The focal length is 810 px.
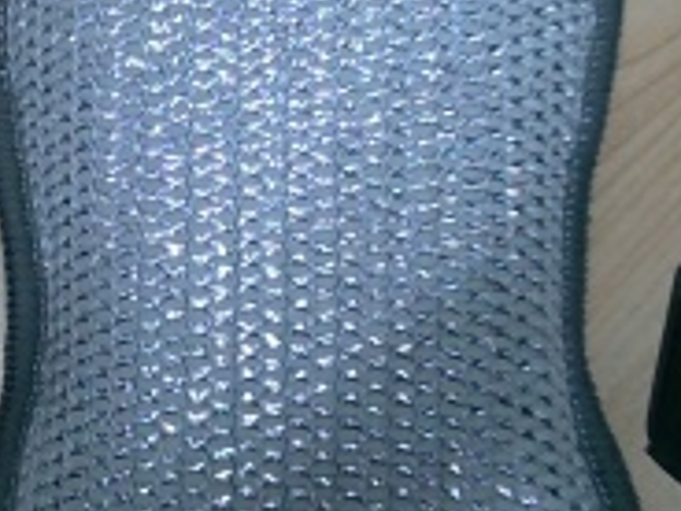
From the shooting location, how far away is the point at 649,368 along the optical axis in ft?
0.439

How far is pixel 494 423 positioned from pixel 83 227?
0.066m

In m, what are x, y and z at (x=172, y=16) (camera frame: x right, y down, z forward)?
(-0.026, -0.037, 0.121)

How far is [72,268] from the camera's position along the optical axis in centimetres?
11.6

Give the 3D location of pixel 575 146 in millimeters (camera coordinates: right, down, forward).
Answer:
(35, -17, 130)

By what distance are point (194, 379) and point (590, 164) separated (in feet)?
0.227

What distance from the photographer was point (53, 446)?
113 mm

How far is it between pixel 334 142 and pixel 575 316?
4.4 cm

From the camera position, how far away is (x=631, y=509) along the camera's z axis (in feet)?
0.400

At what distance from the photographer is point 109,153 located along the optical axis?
0.118 metres

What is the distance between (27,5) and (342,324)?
0.070 meters

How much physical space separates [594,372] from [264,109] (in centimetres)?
6.5

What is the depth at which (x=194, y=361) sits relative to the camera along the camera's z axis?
116mm

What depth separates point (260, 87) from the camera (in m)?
0.122

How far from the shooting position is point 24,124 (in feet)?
0.391

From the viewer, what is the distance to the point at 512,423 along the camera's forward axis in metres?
0.120

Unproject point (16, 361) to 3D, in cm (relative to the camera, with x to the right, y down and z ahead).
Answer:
(-4.9, 1.6, 11.6)

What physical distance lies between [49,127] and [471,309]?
69 mm
